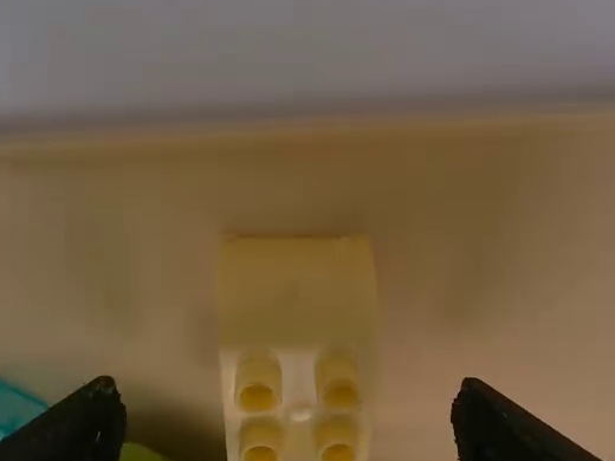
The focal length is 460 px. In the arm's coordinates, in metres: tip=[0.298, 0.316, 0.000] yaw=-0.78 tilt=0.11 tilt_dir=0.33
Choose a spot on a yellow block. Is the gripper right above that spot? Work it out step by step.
Yellow block: at (298, 292)
Where the gripper would land: (286, 403)
Offset right in the image ~ 0.003 m
Offset up in the image ~ 0.021 m
Image right, in the arm's axes = (cos(yaw), sin(yaw)) = (cos(-0.78), sin(-0.78)) = (0.711, -0.703)
Image up, in the arm's axes = (-sin(yaw), cos(yaw)) = (0.703, 0.711)
Move = offset right * image right + offset up * image up = 0.003 * (0.711, -0.703) + 0.021 * (0.703, 0.711) = (0.017, 0.013) m
Goal = tip + move = (0.298, 0.316) + (0.017, 0.013) = (0.315, 0.329) m
Length of the move = sqrt(0.017**2 + 0.013**2) = 0.021 m
Lined up (within 0.02 m)? 0.021 >= 0.02, so no
